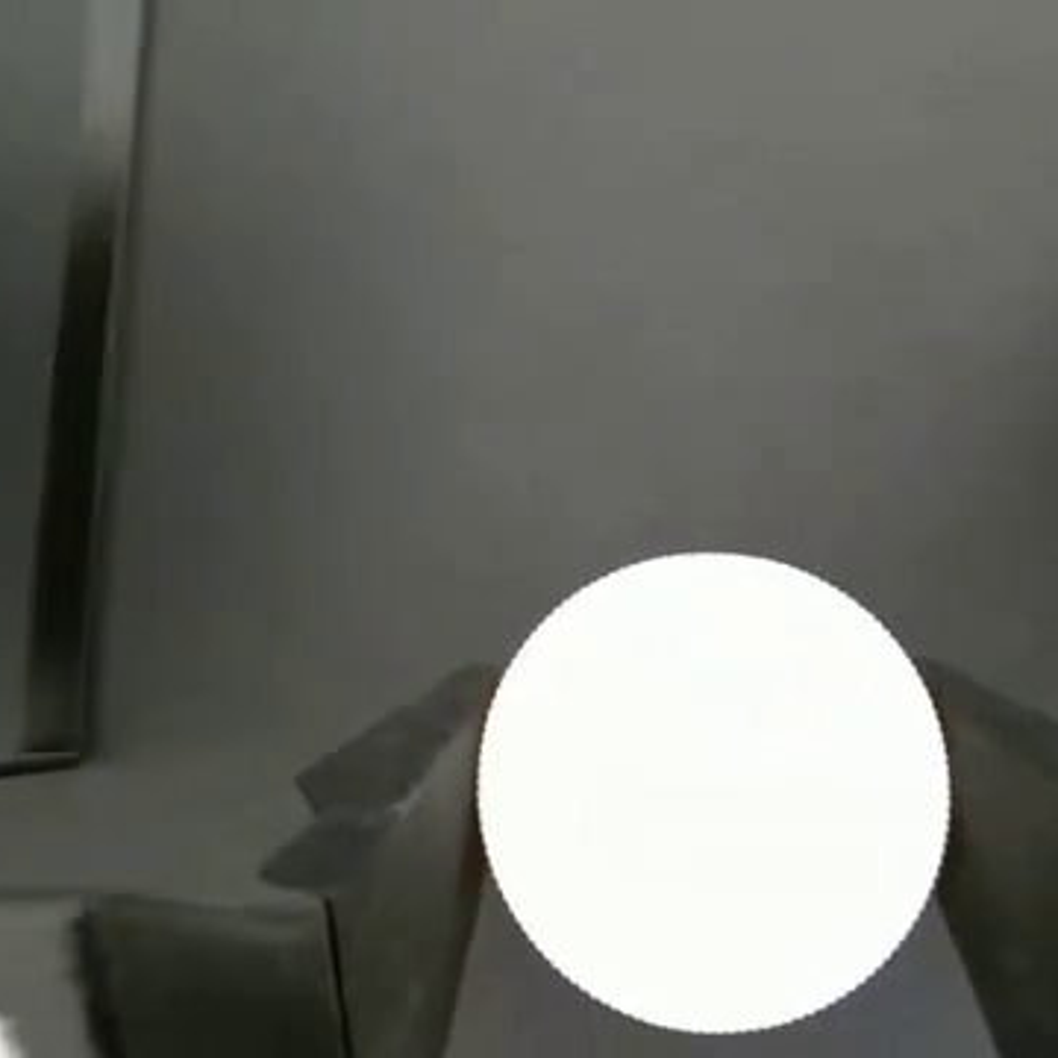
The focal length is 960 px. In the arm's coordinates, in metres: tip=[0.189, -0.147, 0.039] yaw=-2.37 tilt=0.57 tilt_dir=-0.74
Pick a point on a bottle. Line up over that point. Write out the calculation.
Bottle: pixel (712, 794)
Going straight down, the gripper lands at: (692, 696)
Error right in the picture ≈ 0.000 m
Error up in the picture ≈ -0.010 m
Picture right, in the arm's axes = (cos(yaw), sin(yaw)) = (cos(-2.37), sin(-2.37)) = (-0.717, -0.697)
Picture up, in the arm's axes = (-sin(yaw), cos(yaw)) = (0.697, -0.717)
Move = error right · picture right + error up · picture up = 0.000 · (-0.717, -0.697) + (-0.010) · (0.697, -0.717) = (-0.007, 0.007) m
New position = tip + move = (0.189, -0.147) + (-0.007, 0.007) = (0.182, -0.140) m
Distance to move = √((-0.007)² + 0.007²) = 0.010 m
Already lined up (within 0.02 m)? 0.010 < 0.02, so yes
